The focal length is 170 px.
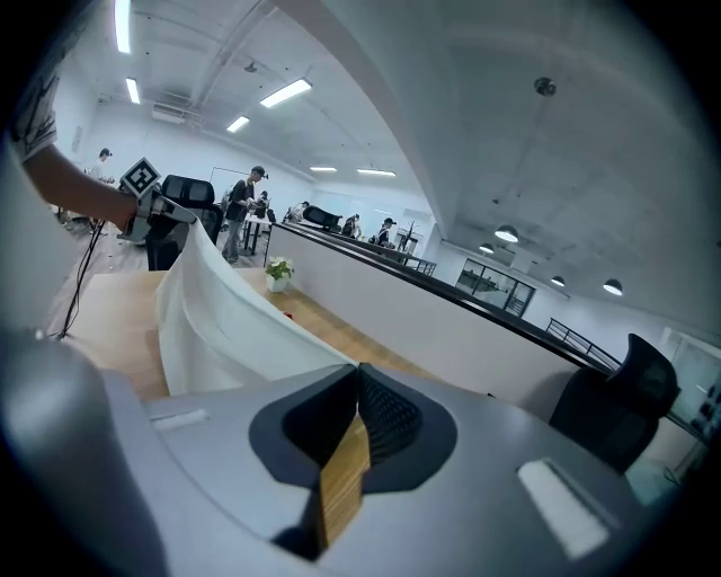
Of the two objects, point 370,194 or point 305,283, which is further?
point 370,194

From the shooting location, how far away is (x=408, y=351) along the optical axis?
515 mm

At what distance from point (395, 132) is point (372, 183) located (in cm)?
421.4

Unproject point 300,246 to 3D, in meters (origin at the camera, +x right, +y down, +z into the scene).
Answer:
(-0.268, -0.158, 0.730)

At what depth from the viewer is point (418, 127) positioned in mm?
1314

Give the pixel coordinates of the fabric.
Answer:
(227, 314)

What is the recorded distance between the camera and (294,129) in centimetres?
366.2

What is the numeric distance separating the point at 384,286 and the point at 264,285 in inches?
19.92

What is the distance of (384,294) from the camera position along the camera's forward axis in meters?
0.54

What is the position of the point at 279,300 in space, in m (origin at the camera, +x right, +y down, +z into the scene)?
(-0.306, 0.072, 0.613)

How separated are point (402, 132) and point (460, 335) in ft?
6.04

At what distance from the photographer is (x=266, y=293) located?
61.8cm

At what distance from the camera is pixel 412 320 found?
1.652 ft

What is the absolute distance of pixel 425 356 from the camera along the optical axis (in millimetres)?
488

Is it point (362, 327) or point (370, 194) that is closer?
point (362, 327)

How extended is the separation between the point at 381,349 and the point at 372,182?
5824 mm

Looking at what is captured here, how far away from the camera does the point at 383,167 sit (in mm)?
4794
